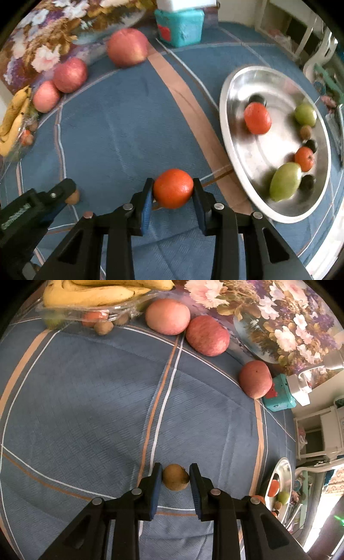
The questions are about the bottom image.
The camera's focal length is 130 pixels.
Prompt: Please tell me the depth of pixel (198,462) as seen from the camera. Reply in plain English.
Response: Depth: 15.9 centimeters.

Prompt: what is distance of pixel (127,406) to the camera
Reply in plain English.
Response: Its depth is about 13.4 centimeters.

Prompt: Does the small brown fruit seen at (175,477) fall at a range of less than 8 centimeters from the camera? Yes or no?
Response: no

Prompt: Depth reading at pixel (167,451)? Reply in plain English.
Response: 14.5 centimeters or so.

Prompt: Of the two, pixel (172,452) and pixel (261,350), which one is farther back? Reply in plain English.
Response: Pixel (261,350), I'd say.

